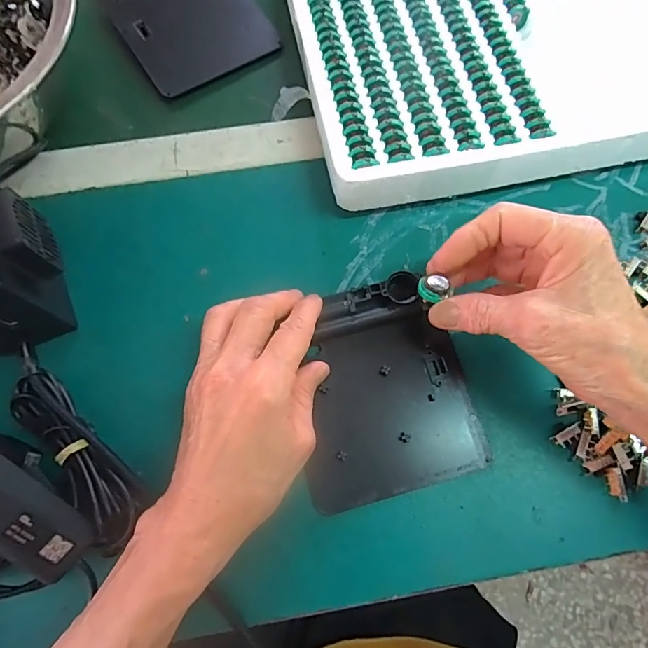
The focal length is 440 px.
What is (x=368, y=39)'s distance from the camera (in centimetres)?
33.9

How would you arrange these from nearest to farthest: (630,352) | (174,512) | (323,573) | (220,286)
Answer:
1. (630,352)
2. (174,512)
3. (323,573)
4. (220,286)

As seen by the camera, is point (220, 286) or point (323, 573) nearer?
point (323, 573)

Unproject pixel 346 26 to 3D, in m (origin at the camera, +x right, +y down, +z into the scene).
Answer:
(0.019, -0.227, 0.346)

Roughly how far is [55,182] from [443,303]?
11.69 inches

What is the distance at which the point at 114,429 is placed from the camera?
0.276 metres

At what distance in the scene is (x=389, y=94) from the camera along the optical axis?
0.317 m

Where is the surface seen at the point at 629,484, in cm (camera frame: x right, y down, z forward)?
(18.2, 9.6, 24.6)

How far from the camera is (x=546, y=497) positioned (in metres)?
0.251

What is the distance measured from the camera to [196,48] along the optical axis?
380 mm

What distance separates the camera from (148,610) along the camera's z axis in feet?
0.661

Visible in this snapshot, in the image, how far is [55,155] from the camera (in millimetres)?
346

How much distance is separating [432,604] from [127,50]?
0.516m

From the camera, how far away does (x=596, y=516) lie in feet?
0.809

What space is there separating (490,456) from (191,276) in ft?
0.749

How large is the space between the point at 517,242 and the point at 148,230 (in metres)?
0.246

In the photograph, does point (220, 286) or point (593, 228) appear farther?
point (220, 286)

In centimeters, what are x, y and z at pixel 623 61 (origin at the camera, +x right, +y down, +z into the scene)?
(22.8, -19.8, 32.8)

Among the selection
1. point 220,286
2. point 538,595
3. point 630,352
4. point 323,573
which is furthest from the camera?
point 538,595

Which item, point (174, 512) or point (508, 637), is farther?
point (508, 637)

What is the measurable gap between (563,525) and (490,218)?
0.183 m

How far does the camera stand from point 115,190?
1.098 ft

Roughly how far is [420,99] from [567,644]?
1077mm
